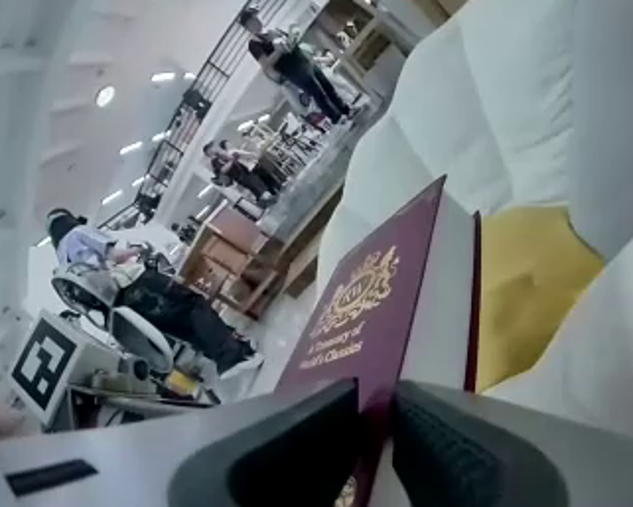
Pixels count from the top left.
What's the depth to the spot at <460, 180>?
52.2 centimeters.

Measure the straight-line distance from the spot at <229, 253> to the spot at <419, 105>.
194.3 centimeters.

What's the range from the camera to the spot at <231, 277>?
243.9 centimeters.

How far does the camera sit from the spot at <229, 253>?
226.3 centimeters.

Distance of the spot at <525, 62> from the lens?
29.7 centimeters.

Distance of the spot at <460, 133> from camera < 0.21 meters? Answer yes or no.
No.

